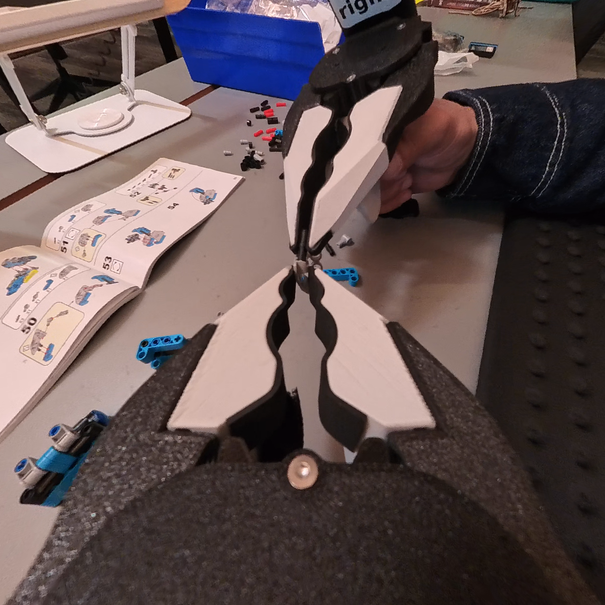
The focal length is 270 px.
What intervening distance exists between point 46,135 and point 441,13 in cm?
105.8

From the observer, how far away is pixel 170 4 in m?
0.328

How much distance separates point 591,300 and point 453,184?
0.464 ft

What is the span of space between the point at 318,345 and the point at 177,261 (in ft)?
0.522

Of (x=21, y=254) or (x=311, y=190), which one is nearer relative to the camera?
(x=311, y=190)

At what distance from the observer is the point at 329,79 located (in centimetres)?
16.9

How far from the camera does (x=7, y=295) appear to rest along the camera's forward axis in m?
0.222

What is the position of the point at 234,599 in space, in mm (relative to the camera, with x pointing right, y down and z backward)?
(-9, 41, -39)

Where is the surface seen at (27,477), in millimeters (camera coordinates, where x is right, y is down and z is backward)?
(-128, 81, -132)

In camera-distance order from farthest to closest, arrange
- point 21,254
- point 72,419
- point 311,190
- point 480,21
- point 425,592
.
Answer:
point 480,21 > point 21,254 > point 72,419 > point 311,190 > point 425,592

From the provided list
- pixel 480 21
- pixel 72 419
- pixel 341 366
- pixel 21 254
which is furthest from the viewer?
pixel 480 21

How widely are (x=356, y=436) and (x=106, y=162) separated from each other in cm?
45.5

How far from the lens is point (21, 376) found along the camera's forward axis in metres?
0.198

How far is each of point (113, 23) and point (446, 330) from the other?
0.474 metres

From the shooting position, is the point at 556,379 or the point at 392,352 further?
the point at 556,379

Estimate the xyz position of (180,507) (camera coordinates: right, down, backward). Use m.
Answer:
(-0.021, 0.035, -0.048)

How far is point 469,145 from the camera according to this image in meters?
0.214

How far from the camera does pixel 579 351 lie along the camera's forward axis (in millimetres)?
182

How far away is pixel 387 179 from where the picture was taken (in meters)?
0.197

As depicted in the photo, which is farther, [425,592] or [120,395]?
[120,395]

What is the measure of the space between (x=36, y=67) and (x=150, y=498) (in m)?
3.750

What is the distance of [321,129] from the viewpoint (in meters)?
0.158

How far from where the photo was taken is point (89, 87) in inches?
72.00
